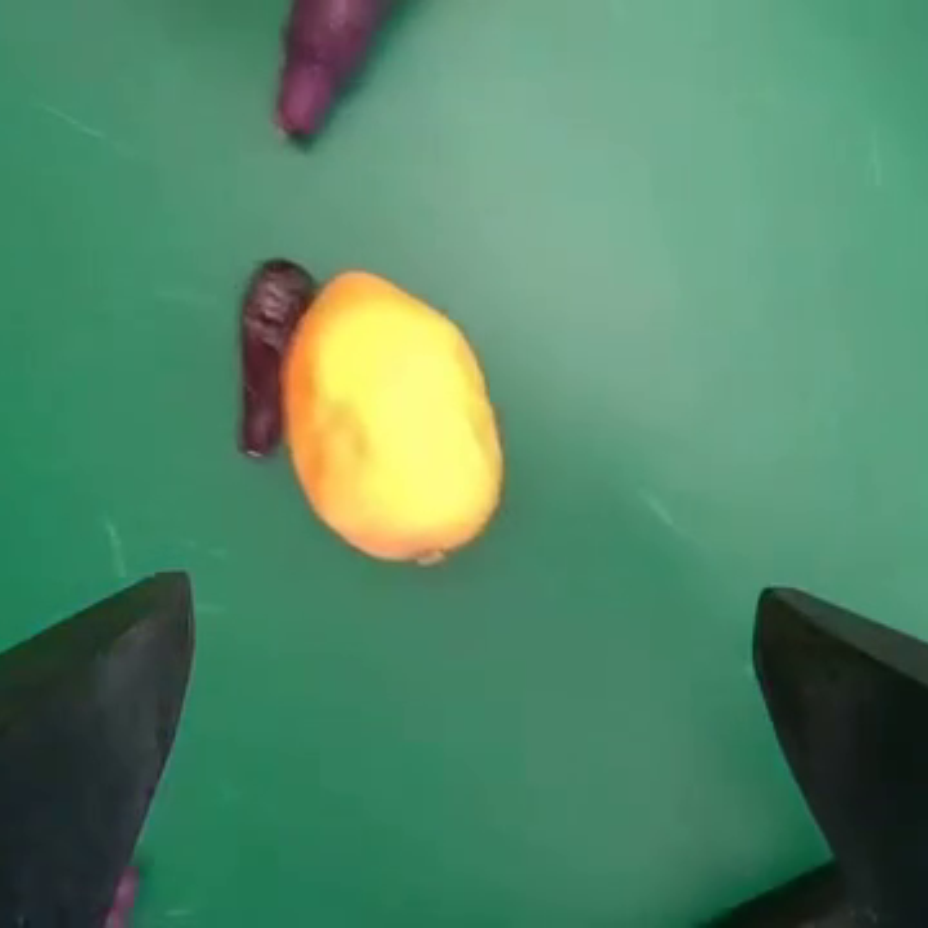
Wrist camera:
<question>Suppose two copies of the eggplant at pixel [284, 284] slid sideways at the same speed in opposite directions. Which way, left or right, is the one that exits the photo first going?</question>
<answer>left</answer>
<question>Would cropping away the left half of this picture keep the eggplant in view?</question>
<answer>no</answer>
